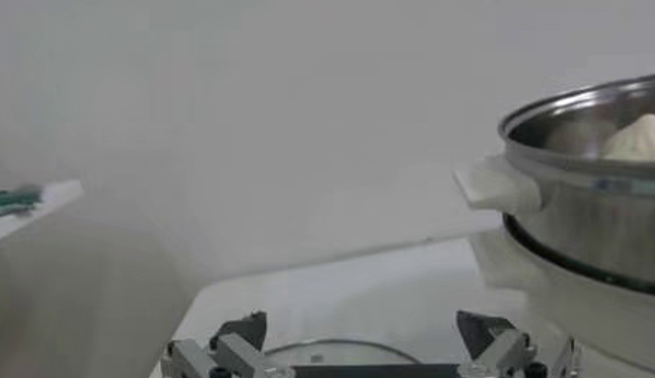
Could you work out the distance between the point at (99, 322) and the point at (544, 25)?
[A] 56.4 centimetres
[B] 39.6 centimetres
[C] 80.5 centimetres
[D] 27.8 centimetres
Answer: C
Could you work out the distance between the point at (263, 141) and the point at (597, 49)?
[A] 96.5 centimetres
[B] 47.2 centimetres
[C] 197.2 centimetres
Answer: B
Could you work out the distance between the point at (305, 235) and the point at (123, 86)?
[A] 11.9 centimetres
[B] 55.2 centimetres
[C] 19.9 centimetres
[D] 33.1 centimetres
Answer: D
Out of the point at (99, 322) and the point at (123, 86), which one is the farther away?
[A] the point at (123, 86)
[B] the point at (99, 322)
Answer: B
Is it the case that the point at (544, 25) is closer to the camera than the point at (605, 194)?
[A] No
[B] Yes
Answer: A
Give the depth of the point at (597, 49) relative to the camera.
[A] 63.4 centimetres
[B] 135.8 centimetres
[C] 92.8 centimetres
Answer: A
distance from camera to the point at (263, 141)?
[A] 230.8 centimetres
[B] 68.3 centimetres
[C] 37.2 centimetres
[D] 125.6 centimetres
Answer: B
